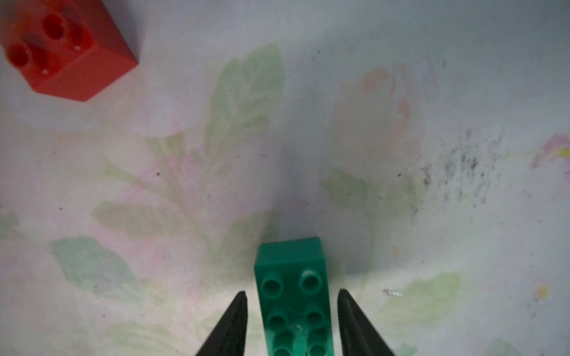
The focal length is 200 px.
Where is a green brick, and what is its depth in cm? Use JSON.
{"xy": [289, 267], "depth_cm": 8.5}
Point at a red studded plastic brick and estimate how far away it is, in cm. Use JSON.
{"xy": [62, 41], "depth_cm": 7.1}
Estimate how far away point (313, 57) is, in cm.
9.0
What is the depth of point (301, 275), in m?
0.083
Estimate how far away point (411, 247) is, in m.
0.107
